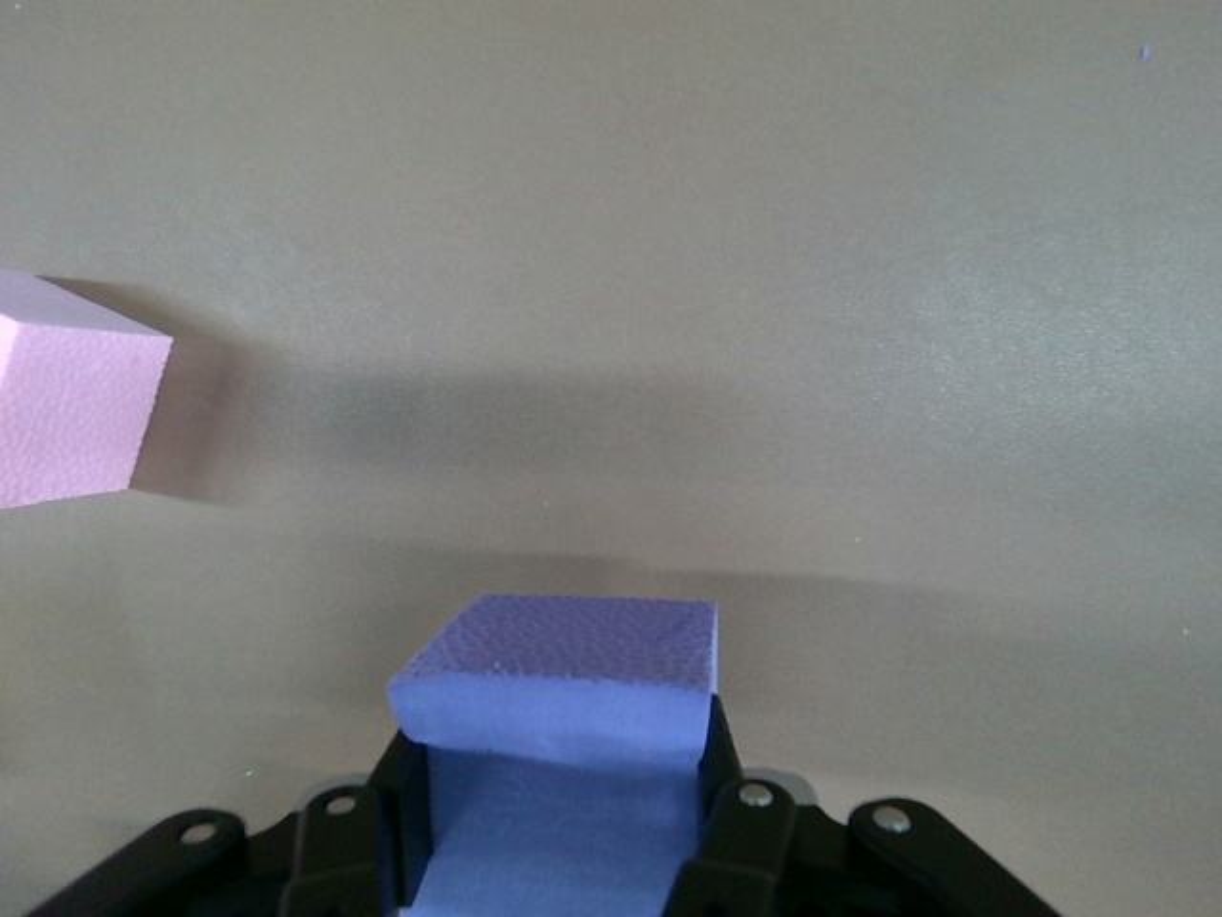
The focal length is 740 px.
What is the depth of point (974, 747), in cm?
23.5
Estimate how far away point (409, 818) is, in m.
0.124
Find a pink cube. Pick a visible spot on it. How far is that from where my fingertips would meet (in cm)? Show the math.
Where the fingertips would meet: pixel (566, 730), depth ≈ 16.4 cm
Pink cube: pixel (83, 367), depth ≈ 23.2 cm
Forward = object depth - fingertip depth = 23.2 - 16.4 = 6.8 cm
Right of the fingertips ≈ -15.8 cm
Down from the fingertips ≈ -8.9 cm
Distance = √(forward² + right² + down²) = √(6.8² + (-15.8)² + (-8.9)²) = 19.4 cm
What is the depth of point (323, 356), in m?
0.256
